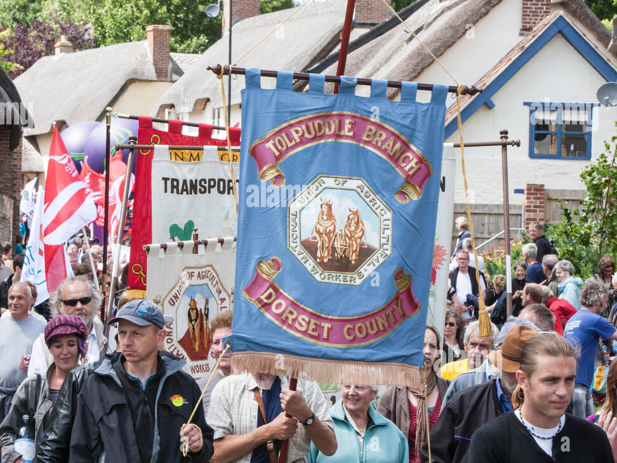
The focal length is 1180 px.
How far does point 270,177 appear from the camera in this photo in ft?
18.9

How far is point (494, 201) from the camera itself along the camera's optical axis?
28266 mm

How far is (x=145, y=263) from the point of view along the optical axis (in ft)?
31.3

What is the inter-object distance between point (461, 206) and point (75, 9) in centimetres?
5454

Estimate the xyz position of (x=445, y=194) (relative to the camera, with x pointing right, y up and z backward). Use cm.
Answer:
(100, 27, -868)

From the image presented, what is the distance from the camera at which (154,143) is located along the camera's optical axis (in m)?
10.5

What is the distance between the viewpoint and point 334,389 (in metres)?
7.79

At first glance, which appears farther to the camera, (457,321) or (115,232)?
(115,232)

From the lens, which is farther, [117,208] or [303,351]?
[117,208]

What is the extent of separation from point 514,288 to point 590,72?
13866mm

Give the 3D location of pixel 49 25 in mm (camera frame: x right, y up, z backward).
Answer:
(-16205, 12887, -73649)

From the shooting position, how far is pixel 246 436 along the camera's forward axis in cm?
559

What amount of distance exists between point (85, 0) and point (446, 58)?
4920cm

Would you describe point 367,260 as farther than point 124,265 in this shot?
No

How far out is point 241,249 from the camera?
572 cm

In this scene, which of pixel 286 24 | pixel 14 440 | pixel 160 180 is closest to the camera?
pixel 14 440

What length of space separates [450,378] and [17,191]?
27.8 m

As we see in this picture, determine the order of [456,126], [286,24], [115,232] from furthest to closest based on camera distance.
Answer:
[286,24]
[456,126]
[115,232]

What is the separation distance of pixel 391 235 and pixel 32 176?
5121cm

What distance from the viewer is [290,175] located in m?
5.77

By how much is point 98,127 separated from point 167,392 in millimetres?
23297

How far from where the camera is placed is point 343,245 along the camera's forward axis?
5.76 metres

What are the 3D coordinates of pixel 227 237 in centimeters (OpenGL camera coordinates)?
(-63, -4, -924)
